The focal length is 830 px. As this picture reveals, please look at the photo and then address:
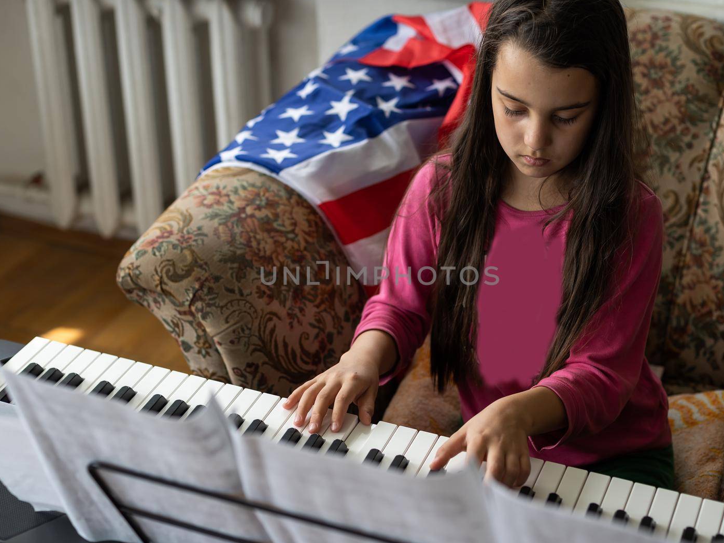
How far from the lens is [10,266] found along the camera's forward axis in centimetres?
237

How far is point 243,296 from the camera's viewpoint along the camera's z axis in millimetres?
1145

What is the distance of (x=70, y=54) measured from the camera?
7.35ft

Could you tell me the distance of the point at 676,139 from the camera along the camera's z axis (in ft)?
4.53

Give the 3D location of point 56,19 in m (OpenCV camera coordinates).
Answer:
(-0.76, -0.63, 2.08)

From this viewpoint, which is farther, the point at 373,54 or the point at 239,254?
the point at 373,54

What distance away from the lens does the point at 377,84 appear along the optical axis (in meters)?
1.48

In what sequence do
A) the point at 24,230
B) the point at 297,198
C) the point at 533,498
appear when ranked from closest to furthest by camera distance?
the point at 533,498
the point at 297,198
the point at 24,230

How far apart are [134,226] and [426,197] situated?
1.42 m

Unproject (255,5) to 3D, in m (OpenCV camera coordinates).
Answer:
(-0.25, -0.61, 1.91)

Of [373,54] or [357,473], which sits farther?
[373,54]

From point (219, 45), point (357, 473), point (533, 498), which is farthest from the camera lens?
point (219, 45)

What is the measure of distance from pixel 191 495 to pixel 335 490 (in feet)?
0.49

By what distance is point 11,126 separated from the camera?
244cm

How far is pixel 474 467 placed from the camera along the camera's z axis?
64 centimetres

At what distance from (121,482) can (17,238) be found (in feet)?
6.45

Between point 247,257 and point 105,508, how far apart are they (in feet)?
1.54

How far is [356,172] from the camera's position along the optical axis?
4.36 ft

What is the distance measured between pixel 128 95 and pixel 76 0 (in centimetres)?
25

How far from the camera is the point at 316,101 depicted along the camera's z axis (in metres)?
1.47

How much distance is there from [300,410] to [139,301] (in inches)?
16.4

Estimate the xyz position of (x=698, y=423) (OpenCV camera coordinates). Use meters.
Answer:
(0.50, 0.23, 1.22)
